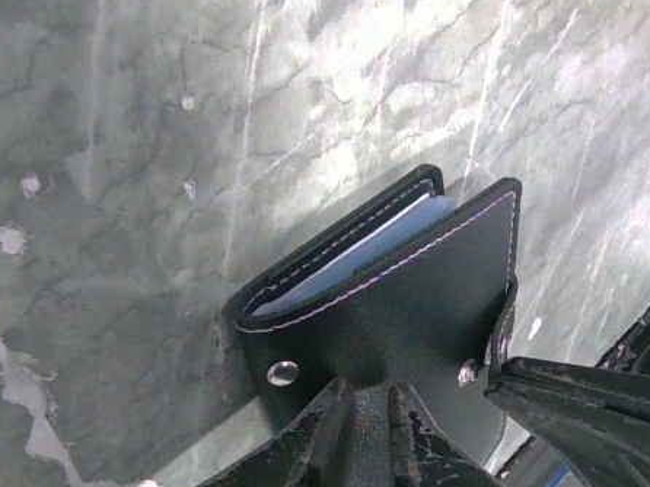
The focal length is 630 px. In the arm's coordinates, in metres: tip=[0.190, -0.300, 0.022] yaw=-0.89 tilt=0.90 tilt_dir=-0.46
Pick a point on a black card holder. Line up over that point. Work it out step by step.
Black card holder: at (402, 322)
Spot straight below the gripper: (361, 385)
Gap right in the image ≈ 0.012 m
Gap up in the image ≈ 0.012 m
Image right, in the arm's axes = (cos(yaw), sin(yaw)) = (cos(-0.89), sin(-0.89)) = (0.629, -0.777)
Image up, in the arm's axes = (-sin(yaw), cos(yaw)) = (0.777, 0.629)
Move = gap right × image right + gap up × image up = 0.012 × (0.629, -0.777) + 0.012 × (0.777, 0.629) = (0.017, -0.002) m
New position = tip + move = (0.190, -0.300) + (0.017, -0.002) = (0.207, -0.302) m
Length of the move = √(0.017² + (-0.002)²) = 0.017 m
Already lined up (within 0.02 m)? 0.017 < 0.02, so yes
